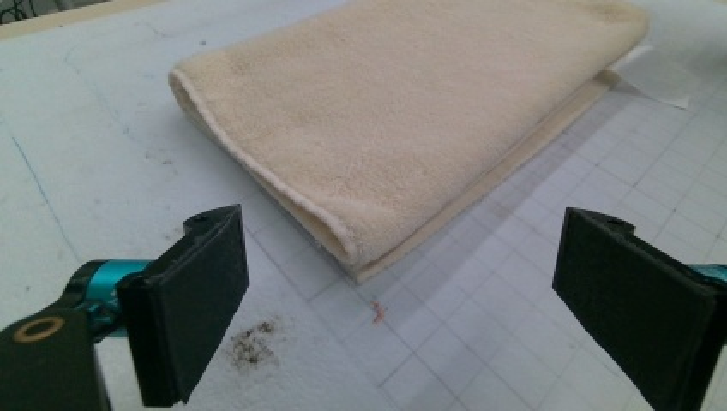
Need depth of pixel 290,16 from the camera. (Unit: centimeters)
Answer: 34.7 cm
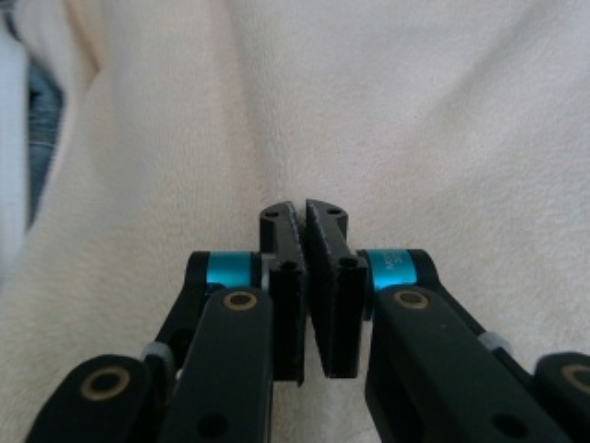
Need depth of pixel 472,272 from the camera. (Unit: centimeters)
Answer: 16.5 cm
